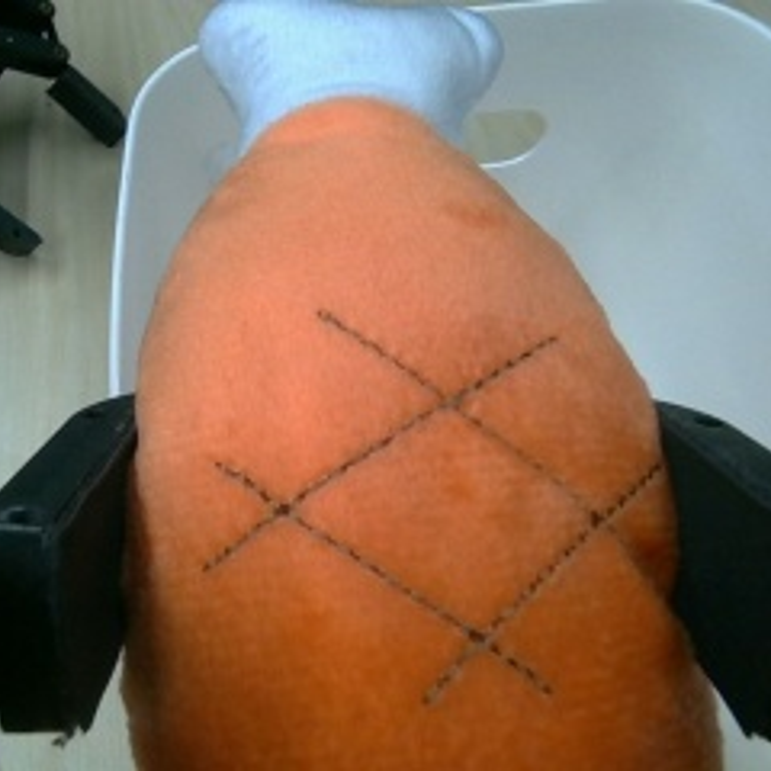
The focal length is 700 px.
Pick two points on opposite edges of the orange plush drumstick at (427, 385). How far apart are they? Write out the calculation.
Actual size ≈ 6.1 cm
Endpoints: (139, 385), (644, 385)
Apparent size = 644 - 139 = 505 px
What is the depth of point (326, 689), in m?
0.064
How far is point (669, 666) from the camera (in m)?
0.073
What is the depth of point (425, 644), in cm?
6.6
